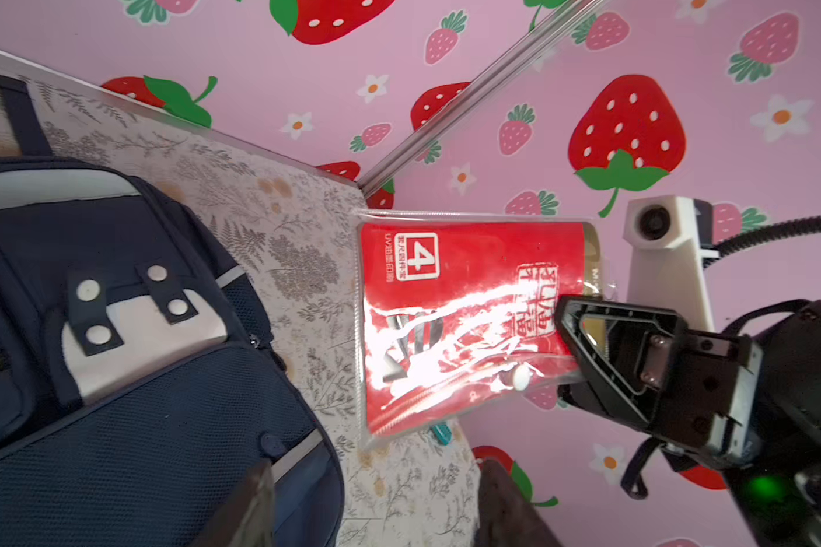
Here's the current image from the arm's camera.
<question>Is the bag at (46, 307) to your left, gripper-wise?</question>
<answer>yes</answer>
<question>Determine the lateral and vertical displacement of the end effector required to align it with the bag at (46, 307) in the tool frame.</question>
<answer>222 mm to the left and 60 mm down</answer>
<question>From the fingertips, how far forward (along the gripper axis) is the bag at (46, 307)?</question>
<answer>163 mm</answer>
